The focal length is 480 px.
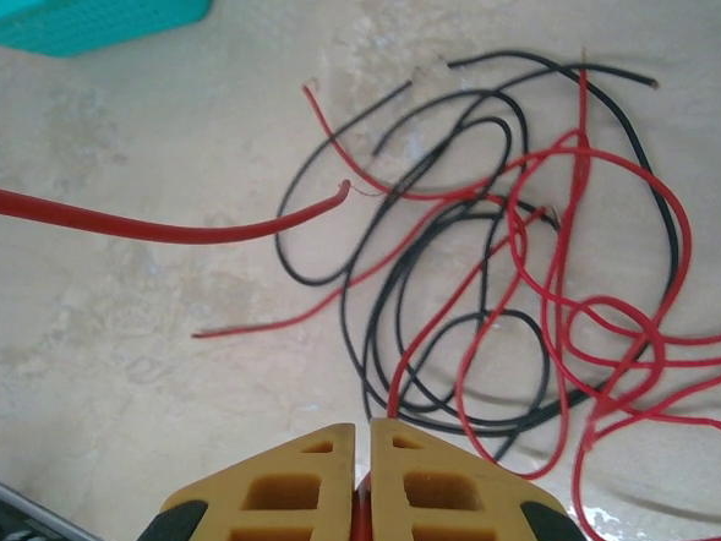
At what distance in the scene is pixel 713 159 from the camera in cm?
21.2

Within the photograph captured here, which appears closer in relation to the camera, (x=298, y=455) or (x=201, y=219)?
(x=298, y=455)

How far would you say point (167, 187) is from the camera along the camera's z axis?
371 millimetres

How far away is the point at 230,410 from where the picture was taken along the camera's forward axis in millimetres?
323

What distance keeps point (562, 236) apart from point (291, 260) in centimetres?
16.2

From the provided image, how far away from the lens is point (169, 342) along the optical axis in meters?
0.354

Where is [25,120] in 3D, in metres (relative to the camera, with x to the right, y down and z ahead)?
(-0.333, -0.149, 0.475)

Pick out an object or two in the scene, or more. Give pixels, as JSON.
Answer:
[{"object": "red cable", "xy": [362, 536]}]

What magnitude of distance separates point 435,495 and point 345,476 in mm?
15

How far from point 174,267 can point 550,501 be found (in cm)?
34.0

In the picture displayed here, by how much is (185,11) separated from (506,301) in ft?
1.011

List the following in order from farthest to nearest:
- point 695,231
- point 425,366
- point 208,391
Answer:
point 208,391
point 425,366
point 695,231

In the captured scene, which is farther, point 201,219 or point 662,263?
point 201,219

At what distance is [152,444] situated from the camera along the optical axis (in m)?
0.354

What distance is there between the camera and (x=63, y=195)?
0.434 m

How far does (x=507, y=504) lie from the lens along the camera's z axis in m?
0.063

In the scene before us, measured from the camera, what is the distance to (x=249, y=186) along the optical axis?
1.093 feet

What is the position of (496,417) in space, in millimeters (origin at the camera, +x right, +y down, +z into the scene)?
(69, 75, 244)
